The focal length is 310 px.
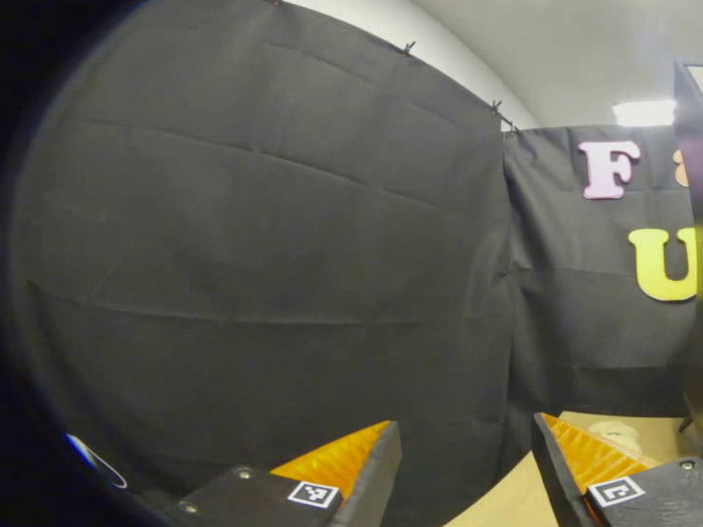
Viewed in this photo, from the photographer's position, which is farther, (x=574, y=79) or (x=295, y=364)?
(x=574, y=79)

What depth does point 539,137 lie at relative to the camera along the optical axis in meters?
1.421

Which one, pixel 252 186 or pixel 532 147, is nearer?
pixel 252 186

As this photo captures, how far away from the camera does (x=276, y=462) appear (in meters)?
0.677

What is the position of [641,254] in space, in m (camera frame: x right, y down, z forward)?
(1.251, -0.046, 0.903)

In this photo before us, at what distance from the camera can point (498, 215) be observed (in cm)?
137.1

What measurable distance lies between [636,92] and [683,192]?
2536 mm

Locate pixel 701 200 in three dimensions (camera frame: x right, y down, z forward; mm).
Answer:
(808, -185, 354)

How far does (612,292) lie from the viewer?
0.961 metres

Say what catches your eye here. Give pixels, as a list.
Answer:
- pale plush toy [615, 434]

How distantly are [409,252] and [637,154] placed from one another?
1382mm

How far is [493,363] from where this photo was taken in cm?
120.0

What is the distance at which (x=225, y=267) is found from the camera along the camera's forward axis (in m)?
0.697

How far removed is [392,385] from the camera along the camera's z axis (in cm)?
92.0

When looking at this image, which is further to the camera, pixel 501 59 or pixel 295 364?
pixel 501 59

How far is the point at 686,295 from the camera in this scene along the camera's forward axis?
697 mm

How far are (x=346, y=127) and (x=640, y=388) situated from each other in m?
1.622

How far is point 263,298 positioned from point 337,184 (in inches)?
16.38
